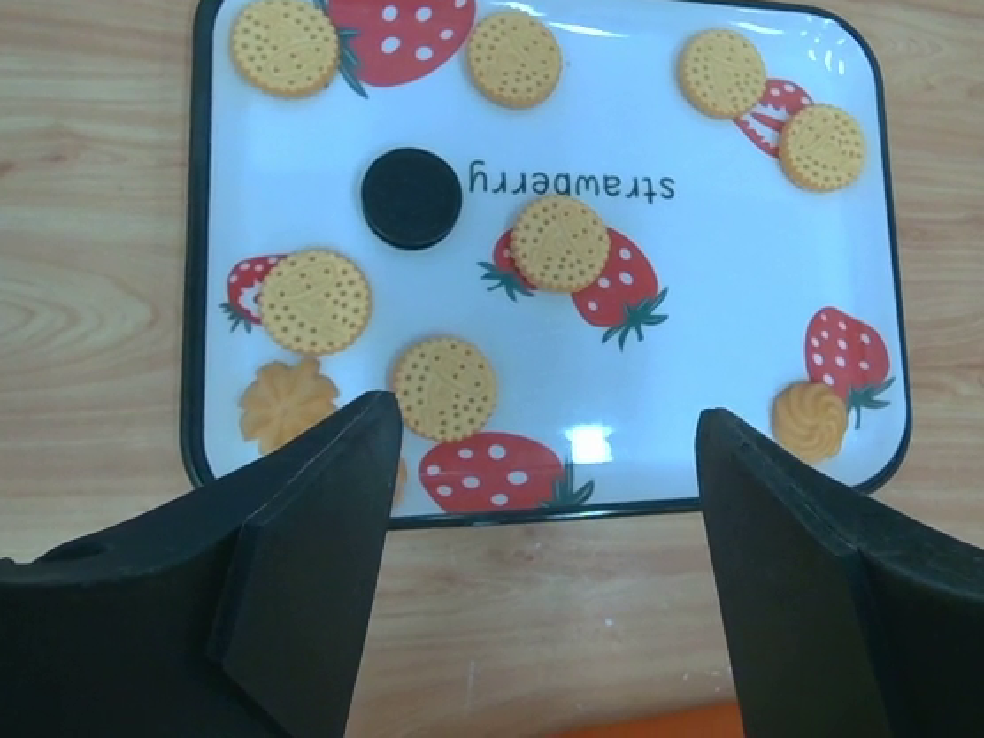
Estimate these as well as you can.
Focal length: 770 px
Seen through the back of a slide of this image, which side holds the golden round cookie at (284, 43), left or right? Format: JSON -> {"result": "right"}
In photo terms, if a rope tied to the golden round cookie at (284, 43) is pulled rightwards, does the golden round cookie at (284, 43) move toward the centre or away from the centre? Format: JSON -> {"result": "toward the centre"}
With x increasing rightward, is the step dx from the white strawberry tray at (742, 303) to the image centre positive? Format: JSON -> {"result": "no"}
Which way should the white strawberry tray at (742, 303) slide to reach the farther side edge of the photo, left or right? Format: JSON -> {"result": "left"}
